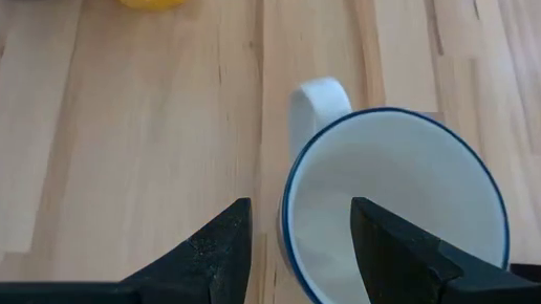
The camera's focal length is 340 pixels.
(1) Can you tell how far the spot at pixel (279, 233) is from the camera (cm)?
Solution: 21.8 cm
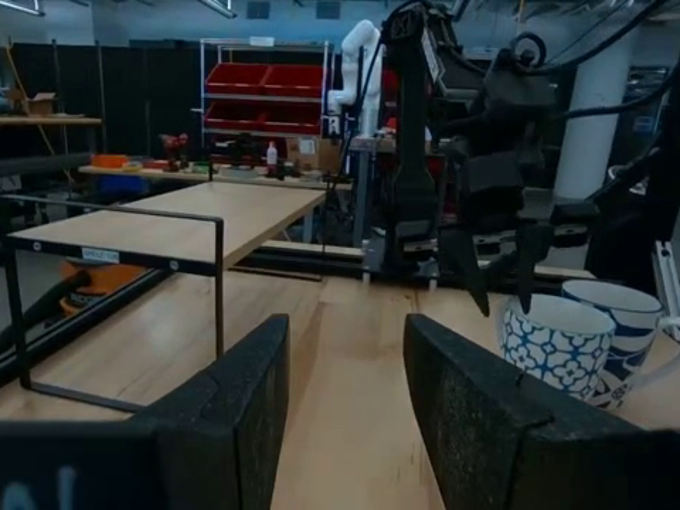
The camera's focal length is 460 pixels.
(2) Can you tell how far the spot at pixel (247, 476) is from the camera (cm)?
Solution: 6.3 cm
